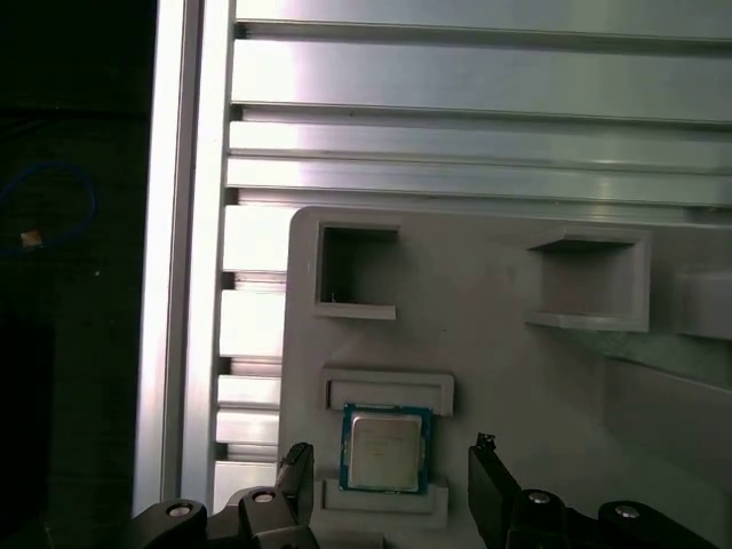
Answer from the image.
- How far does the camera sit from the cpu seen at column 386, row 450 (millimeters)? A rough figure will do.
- Somewhere near 190 mm.
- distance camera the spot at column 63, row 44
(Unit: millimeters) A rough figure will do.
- 1097 mm, roughly.
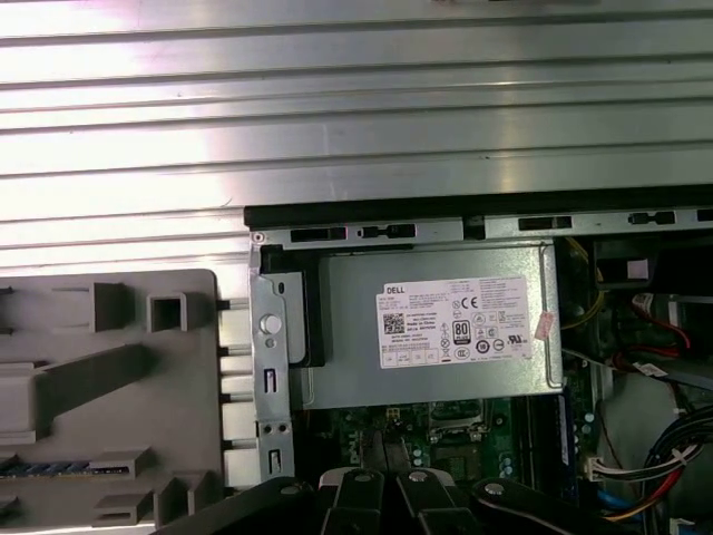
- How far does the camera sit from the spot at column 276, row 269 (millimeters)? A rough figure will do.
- Somewhere near 213 mm.
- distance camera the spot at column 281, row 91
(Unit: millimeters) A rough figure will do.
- 387 mm, roughly.
